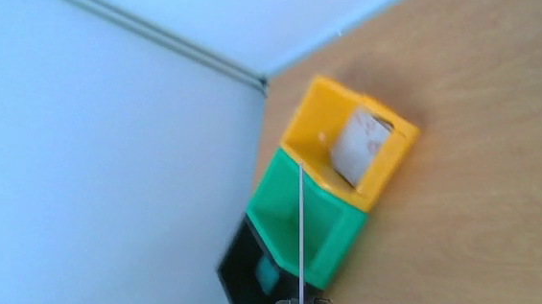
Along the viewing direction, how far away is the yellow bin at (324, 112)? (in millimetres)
approx. 564 mm
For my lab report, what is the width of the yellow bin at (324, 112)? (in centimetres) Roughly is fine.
approx. 12 cm
